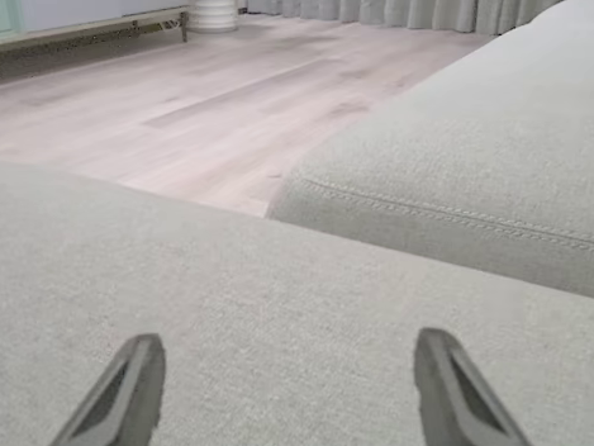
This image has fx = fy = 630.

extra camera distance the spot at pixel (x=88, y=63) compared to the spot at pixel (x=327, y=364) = 246 cm.
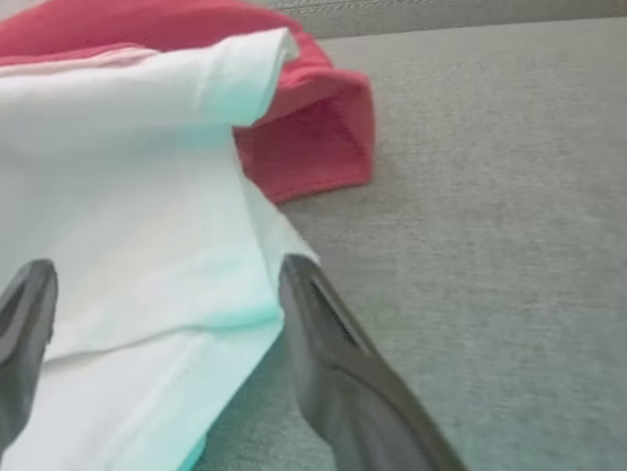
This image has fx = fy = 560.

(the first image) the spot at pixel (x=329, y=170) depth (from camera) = 56 cm.
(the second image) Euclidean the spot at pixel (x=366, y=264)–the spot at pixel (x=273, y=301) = 4 cm.
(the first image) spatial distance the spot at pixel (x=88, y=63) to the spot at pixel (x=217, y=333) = 267 cm.
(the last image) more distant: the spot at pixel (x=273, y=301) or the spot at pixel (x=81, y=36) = The spot at pixel (x=81, y=36).
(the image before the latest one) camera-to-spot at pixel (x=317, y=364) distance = 23 cm.
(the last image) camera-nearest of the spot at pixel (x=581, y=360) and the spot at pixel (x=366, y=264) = The spot at pixel (x=581, y=360).
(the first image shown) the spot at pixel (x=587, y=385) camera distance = 22 cm.
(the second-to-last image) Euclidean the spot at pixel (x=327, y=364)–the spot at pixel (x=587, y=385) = 9 cm.
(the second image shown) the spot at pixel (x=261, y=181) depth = 19 cm.
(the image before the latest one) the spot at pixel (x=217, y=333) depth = 24 cm.
